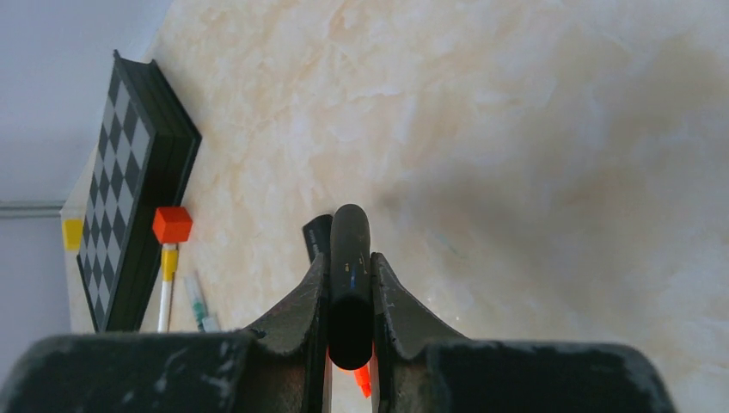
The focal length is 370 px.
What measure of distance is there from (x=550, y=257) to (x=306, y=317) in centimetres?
10.3

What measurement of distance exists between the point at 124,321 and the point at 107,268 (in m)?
0.07

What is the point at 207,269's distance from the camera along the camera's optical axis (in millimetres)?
336

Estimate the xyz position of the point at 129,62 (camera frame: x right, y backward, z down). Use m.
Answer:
(-0.249, -0.389, -0.155)

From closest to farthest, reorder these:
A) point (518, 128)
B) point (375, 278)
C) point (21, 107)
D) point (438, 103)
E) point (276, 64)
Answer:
point (375, 278)
point (518, 128)
point (438, 103)
point (276, 64)
point (21, 107)

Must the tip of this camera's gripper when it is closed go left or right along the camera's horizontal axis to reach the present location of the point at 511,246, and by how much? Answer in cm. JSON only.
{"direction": "right", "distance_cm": 6.4}

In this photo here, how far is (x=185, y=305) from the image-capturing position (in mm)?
372

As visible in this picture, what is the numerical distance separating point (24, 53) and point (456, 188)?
0.53 meters

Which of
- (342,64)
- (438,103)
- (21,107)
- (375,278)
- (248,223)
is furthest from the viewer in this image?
(21,107)

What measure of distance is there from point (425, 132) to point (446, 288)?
75 mm

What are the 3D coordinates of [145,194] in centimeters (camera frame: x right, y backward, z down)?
(-20.6, -34.7, -1.3)

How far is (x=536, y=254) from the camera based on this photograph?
146mm

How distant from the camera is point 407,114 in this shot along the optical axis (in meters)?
0.19

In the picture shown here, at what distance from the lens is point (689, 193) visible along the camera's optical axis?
0.12m

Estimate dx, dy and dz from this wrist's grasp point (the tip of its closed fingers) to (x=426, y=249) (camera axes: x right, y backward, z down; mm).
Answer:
(34, -31, -1)

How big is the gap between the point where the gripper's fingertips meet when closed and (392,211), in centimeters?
5.2

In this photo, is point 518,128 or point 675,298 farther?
point 518,128

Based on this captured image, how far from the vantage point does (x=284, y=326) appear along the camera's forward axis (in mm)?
77

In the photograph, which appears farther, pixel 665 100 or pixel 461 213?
pixel 461 213

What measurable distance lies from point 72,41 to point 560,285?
54.6 centimetres

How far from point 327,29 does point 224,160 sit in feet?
0.48

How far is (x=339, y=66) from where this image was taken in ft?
0.72

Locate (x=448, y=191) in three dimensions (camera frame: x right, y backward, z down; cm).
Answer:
(3.9, -17.2, -0.8)

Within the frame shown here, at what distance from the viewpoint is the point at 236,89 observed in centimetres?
29.6

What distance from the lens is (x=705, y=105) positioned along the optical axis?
4.42 inches

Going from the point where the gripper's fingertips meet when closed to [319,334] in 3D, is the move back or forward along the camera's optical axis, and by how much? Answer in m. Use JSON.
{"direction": "back", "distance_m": 0.077}

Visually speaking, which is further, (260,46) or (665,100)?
(260,46)
